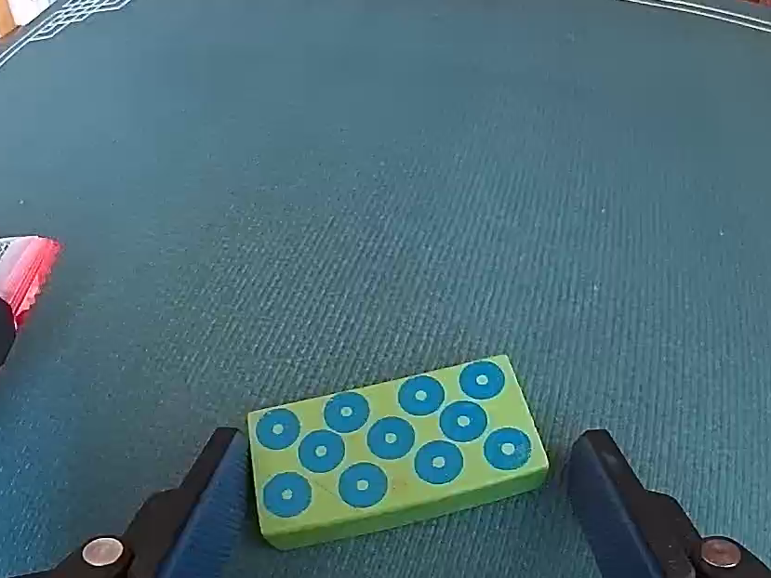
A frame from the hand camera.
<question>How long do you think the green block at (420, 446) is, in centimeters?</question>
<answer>5.9 cm.</answer>
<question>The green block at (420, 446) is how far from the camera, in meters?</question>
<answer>0.113 m.</answer>
